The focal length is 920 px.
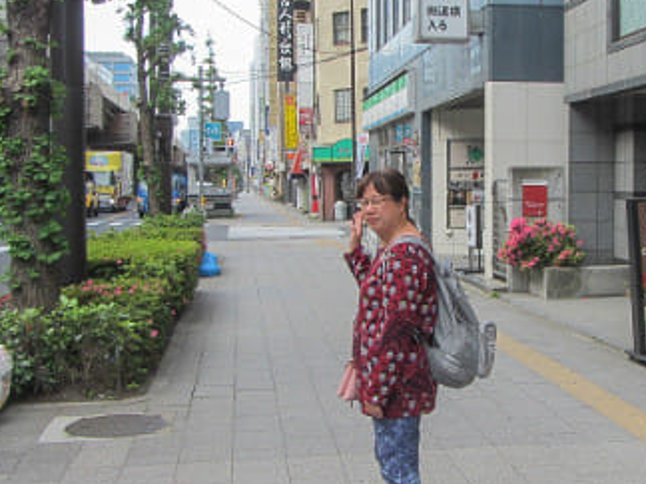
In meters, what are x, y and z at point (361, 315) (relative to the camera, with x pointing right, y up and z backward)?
(0.17, -0.31, -3.84)

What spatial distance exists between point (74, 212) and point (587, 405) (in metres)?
5.48

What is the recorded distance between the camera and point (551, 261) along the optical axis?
1346 cm

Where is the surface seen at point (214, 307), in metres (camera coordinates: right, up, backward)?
(-1.51, -0.92, -13.18)

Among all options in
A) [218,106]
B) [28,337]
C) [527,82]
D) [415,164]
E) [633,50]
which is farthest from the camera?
[218,106]

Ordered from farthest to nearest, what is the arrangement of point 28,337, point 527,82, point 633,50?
point 527,82
point 633,50
point 28,337

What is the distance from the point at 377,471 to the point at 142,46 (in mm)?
13280

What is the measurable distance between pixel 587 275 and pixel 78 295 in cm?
776

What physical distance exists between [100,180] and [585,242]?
53.8 m

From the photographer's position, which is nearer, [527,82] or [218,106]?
[527,82]

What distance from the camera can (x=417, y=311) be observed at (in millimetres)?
3649

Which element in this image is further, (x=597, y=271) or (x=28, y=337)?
(x=597, y=271)

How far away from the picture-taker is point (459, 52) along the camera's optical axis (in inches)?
668

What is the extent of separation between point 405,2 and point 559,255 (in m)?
10.5

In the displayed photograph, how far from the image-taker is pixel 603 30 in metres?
13.3

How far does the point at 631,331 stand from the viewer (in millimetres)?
10252

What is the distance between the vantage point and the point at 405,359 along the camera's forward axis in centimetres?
369

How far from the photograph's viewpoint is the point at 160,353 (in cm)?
877

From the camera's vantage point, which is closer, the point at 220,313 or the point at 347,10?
the point at 220,313

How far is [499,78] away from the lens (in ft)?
48.8

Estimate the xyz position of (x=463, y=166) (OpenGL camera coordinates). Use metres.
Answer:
(3.20, 1.72, -20.71)

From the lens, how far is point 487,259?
54.2 ft

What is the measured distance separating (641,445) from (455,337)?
2.87m
